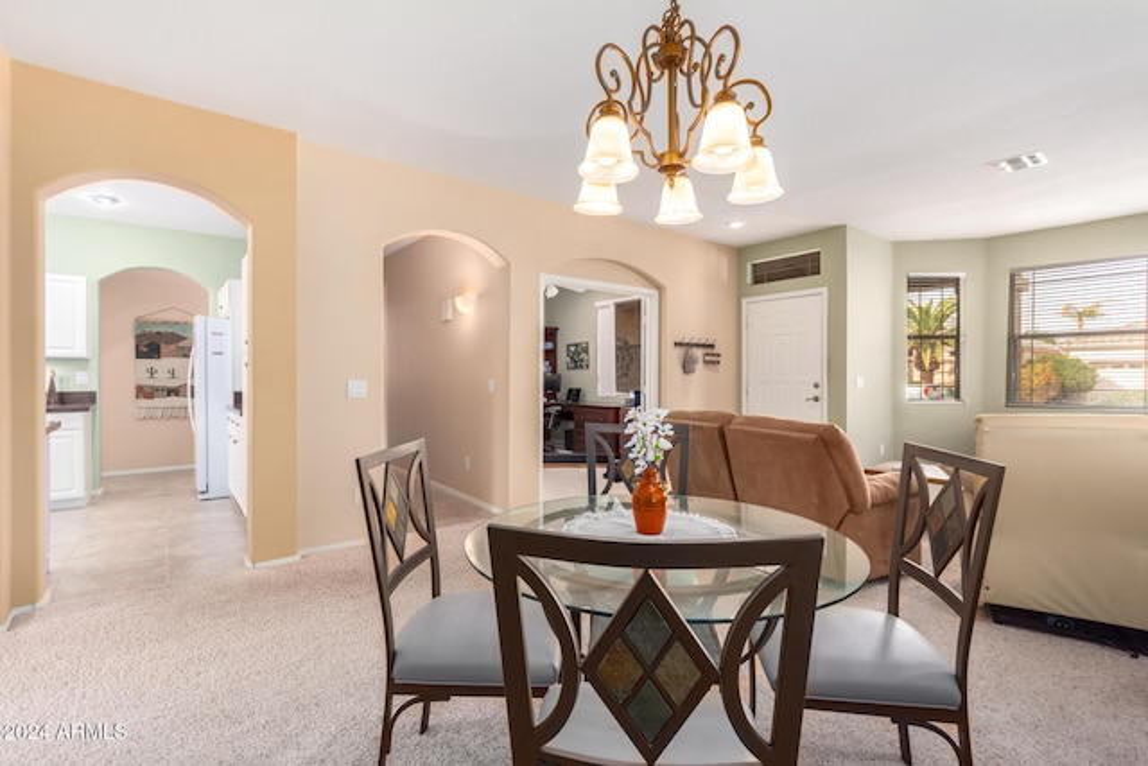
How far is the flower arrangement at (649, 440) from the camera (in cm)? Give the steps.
Edges: (638, 407), (638, 475)
Actual size ≈ 20.6 cm
Size in pixels = 475 - 407 = 68 px
Focal length ≈ 550 px
Depth = focal length · actual size / size in pixels = 550 · 20.6 / 68 = 166.6 cm
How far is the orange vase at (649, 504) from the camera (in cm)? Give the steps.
Edges: (649, 464), (649, 535)
Actual size ≈ 21.4 cm
Size in pixels = 535 - 464 = 71 px
Depth = focal length · actual size / size in pixels = 550 · 21.4 / 71 = 165.8 cm
